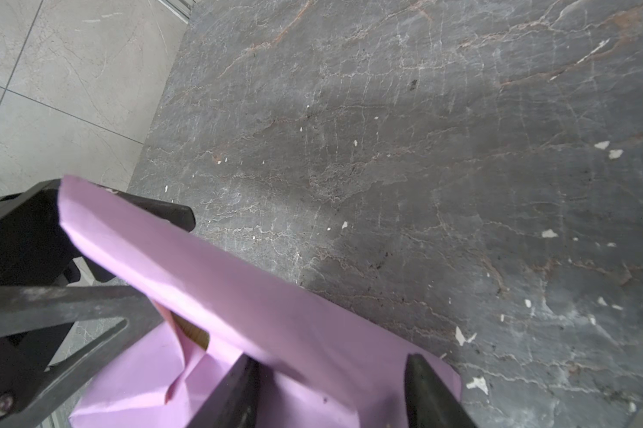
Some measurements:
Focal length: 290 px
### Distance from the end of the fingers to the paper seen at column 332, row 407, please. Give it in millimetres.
20 mm

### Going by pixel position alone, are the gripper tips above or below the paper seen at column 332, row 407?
above

